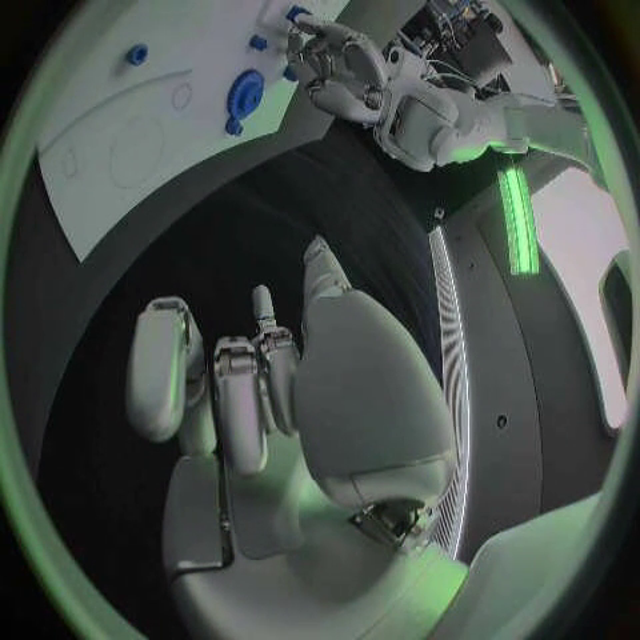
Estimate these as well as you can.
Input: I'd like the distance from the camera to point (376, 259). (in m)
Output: approx. 1.18 meters
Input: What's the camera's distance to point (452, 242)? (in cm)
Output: approx. 179 centimeters
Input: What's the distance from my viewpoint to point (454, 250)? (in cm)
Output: approx. 172 centimeters
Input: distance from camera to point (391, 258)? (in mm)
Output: approx. 1298 millimeters
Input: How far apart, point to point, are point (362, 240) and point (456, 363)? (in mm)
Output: approx. 1086 millimeters
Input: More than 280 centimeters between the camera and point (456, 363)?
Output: no
